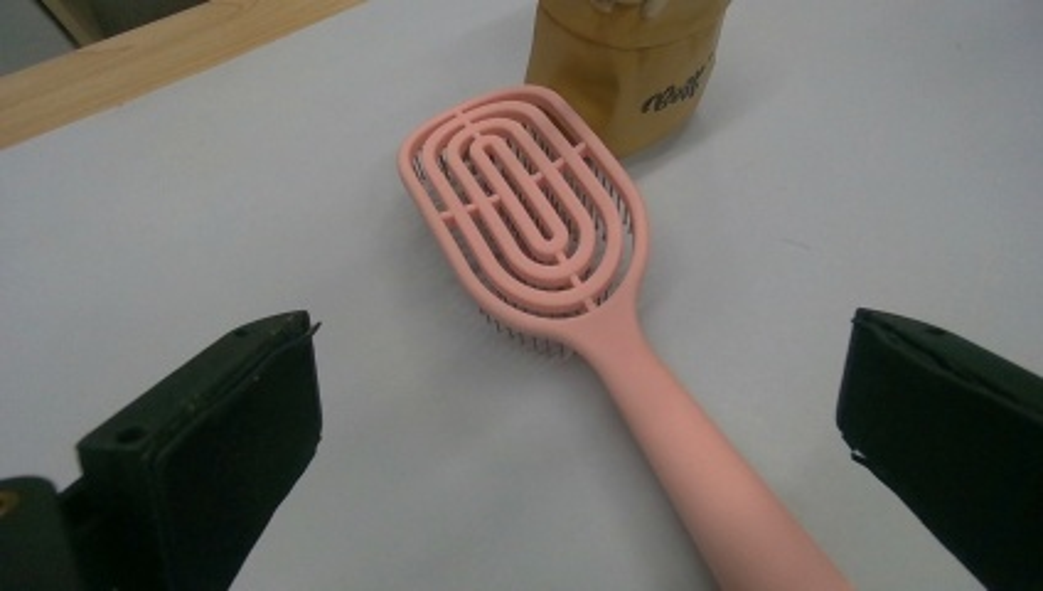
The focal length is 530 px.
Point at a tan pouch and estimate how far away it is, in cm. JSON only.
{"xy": [621, 55], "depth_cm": 19.8}
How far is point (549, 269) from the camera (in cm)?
18.6
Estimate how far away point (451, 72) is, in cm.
28.1
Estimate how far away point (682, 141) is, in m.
0.254
